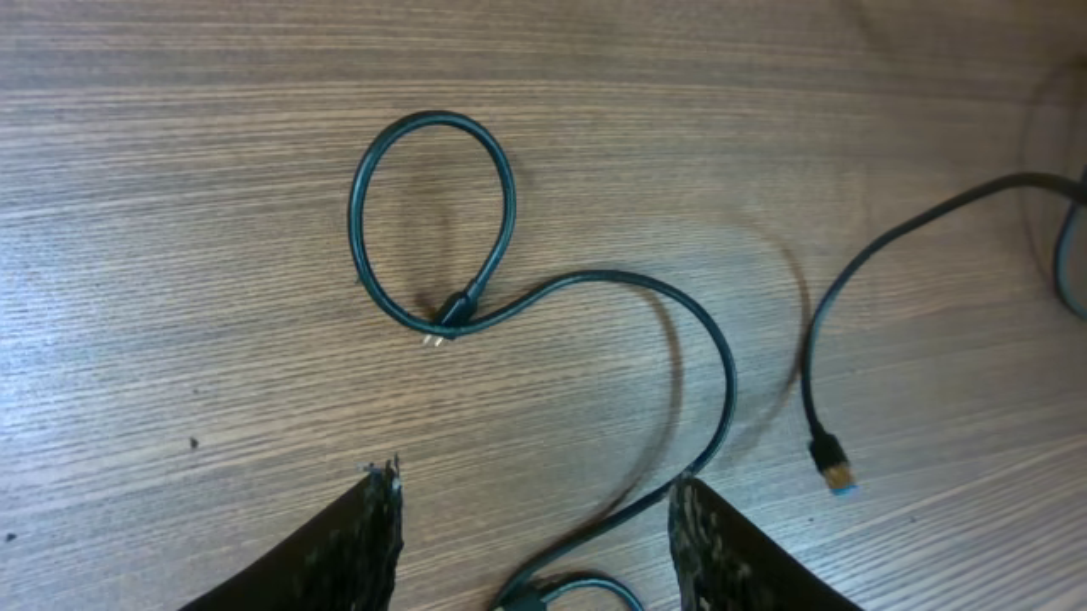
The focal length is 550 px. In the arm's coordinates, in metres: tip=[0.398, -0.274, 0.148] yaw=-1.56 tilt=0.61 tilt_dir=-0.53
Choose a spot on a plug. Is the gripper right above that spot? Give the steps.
Plug: pixel (827, 455)
Spot straight below the gripper: (419, 401)
Offset right in the picture ~ 0.234 m
Offset up in the picture ~ -0.038 m
Picture right, in the arm's axes = (cos(yaw), sin(yaw)) = (cos(-1.56), sin(-1.56)) = (0.011, -1.000)
Picture up, in the arm's axes = (-sin(yaw), cos(yaw)) = (1.000, 0.011)
Move = offset right * picture right + offset up * picture up = 0.234 * (0.011, -1.000) + (-0.038) * (1.000, 0.011) = (-0.035, -0.234) m
New position = tip + move = (0.398, -0.274) + (-0.035, -0.234) = (0.363, -0.508) m
Distance to move = sqrt((-0.035)**2 + (-0.234)**2) = 0.237 m
Lined up (within 0.02 m)? 0.237 >= 0.02, so no
